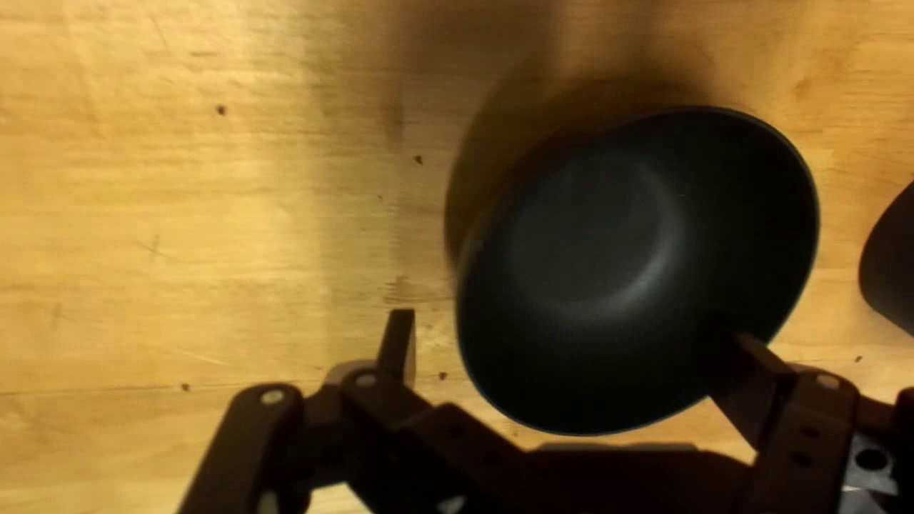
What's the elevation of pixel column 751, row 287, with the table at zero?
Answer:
Roughly 0.046 m.
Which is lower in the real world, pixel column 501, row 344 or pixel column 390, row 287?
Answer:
Pixel column 390, row 287.
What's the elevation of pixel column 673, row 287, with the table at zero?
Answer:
Roughly 0.017 m.
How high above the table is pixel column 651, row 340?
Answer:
Roughly 0.029 m.
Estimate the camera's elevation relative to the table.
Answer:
Roughly 0.255 m.
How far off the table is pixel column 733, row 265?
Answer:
Roughly 0.034 m.
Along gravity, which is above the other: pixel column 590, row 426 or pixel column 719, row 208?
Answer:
Pixel column 590, row 426.
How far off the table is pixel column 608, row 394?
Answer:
Roughly 0.050 m.
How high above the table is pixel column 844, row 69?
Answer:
Roughly 0.000 m.
